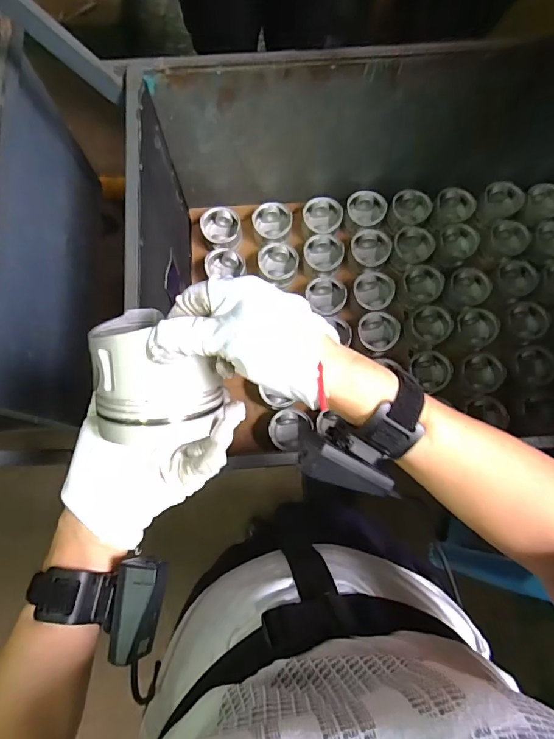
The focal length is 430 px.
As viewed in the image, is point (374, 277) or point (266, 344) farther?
point (374, 277)

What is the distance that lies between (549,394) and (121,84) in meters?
1.134

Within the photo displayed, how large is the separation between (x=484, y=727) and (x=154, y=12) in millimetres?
2079

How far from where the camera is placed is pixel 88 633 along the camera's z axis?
322 millimetres

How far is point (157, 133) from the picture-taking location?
2.926ft

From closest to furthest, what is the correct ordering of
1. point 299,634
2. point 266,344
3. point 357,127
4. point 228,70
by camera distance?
point 266,344
point 299,634
point 228,70
point 357,127

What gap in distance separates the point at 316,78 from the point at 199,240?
51.2 cm

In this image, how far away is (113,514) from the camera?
0.364m

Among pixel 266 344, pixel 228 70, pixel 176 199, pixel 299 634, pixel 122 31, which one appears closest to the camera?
pixel 266 344

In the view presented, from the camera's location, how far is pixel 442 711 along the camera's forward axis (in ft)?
0.632

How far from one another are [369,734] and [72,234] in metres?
1.139

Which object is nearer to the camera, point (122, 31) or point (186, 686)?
point (186, 686)

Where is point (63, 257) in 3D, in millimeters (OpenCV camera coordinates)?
(-500, -263, 1020)

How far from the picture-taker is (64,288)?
1014mm

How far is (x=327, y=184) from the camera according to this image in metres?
1.141

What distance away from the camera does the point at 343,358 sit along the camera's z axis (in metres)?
0.283

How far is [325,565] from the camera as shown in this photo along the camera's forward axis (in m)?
0.384

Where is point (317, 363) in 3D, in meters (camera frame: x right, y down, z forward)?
(0.025, -0.004, 0.272)

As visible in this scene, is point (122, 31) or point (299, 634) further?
point (122, 31)

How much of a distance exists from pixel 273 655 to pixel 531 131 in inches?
51.83

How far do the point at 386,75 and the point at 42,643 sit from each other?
976mm

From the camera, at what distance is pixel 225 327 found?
0.932 feet

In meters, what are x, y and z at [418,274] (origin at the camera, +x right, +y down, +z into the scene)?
(0.367, -0.245, 1.127)
